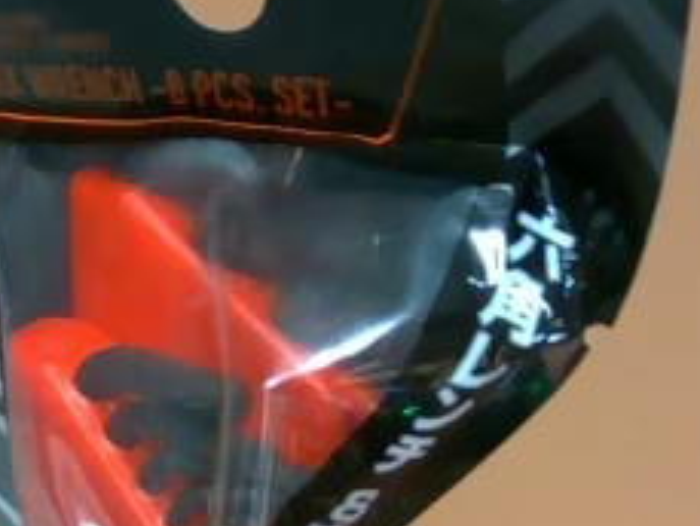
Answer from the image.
Operator: From the camera, how far is the surface at column 408, row 304?
Robot: 0.109m
Operator: Depth check: which is nearer the camera, the surface at column 450, row 377 or the surface at column 460, row 503?
Robot: the surface at column 450, row 377
Operator: How far is the surface at column 545, row 365 located from the surface at column 450, row 399?
Robot: 0.011m
Operator: For this image, determine the depth of the surface at column 246, row 200.
Robot: 0.118m
Operator: How much distance separates the camera from the surface at column 536, row 32?
Robot: 0.105m
Operator: What's the depth of the surface at column 545, row 365 in this frame?
Robot: 0.108m
Operator: Say the depth of the surface at column 450, row 399.
Robot: 0.107m
